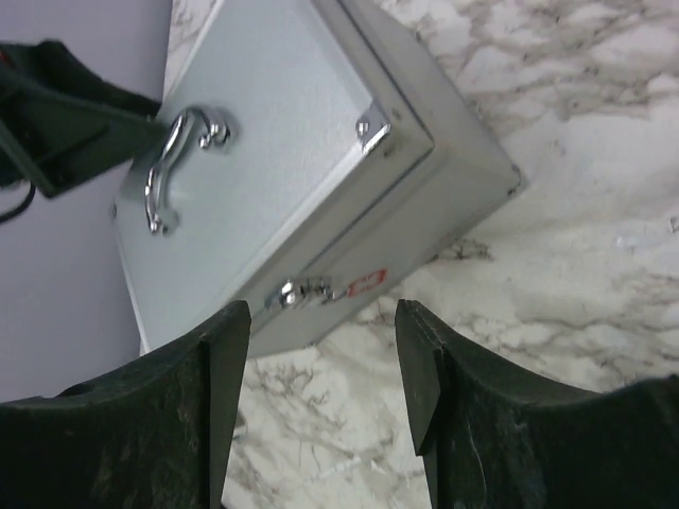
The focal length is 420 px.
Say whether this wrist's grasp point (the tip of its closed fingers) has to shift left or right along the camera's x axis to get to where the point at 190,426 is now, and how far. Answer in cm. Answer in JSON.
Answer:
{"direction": "left", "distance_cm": 2.5}

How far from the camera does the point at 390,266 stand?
0.988ft

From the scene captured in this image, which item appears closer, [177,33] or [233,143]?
[233,143]

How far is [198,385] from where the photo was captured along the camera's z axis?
0.306ft

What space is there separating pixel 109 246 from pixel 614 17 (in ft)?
2.22

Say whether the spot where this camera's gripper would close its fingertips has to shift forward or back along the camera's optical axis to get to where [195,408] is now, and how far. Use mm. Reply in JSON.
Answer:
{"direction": "back", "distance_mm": 57}

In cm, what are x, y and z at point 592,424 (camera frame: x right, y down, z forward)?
(2.6, 1.7, 4.3)

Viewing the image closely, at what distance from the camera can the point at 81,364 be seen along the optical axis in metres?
0.66

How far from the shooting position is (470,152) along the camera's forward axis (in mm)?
213

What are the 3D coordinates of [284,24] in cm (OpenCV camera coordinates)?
(-2.7, -11.1, 20.0)

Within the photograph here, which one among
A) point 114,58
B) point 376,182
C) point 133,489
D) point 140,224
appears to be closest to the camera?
point 133,489

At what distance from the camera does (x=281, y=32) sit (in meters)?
0.20

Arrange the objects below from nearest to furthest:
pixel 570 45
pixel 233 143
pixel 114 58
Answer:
pixel 233 143 < pixel 570 45 < pixel 114 58

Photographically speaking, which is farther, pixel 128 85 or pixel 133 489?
pixel 128 85

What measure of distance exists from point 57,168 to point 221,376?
237 mm

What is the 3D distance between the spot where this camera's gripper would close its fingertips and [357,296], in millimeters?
190

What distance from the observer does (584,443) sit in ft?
0.14

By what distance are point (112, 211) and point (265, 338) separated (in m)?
0.17

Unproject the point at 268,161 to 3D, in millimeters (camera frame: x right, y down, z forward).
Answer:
(-36, -47, 207)

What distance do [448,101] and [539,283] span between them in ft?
0.43

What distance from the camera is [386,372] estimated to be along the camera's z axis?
35.5 centimetres

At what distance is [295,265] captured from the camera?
0.751ft

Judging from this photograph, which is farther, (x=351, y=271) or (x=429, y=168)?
(x=351, y=271)

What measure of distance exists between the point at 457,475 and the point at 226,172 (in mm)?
198

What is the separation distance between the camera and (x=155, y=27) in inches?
24.71

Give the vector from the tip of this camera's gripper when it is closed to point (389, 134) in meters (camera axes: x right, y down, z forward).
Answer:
(0.026, -0.066, 0.013)

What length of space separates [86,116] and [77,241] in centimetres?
43.8
